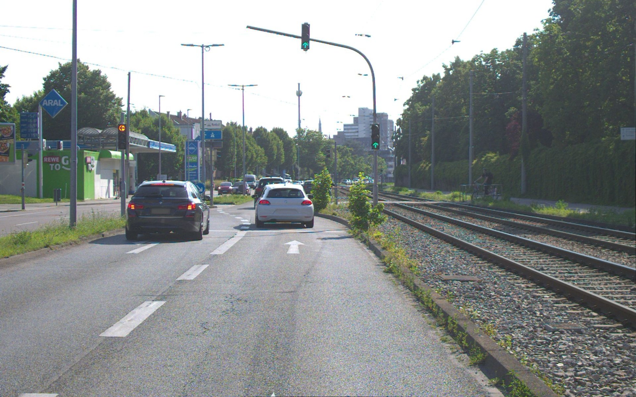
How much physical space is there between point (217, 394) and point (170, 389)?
432mm

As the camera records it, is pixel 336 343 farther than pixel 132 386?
Yes

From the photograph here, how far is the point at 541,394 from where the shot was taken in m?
7.91

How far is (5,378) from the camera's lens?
29.6 feet

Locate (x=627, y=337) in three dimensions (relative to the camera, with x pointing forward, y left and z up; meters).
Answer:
(11.29, -3.10, -1.42)

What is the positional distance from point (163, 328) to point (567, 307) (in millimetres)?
5072

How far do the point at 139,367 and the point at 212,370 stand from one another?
62 cm

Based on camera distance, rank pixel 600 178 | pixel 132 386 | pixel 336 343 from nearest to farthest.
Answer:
pixel 132 386, pixel 336 343, pixel 600 178

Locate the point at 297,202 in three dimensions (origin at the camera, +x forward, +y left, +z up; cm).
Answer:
(3443, 57, -24)

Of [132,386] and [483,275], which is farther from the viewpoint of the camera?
[483,275]

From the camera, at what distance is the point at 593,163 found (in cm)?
5783

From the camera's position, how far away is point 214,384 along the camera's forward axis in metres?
8.76

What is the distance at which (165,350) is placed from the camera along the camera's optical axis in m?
10.5

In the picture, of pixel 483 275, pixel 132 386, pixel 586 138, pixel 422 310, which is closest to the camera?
pixel 132 386

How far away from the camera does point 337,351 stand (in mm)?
10563

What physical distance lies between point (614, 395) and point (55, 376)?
437 centimetres

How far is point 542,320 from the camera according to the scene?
12.7 meters

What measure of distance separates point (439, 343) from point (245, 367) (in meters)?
2.46

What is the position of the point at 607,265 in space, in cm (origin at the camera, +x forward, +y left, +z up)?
(2071, -533, -129)

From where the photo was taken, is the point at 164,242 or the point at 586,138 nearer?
the point at 164,242

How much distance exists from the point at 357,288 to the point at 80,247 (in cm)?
1011

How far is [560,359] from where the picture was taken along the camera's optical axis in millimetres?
9829

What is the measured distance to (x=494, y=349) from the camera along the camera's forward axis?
9.94 metres
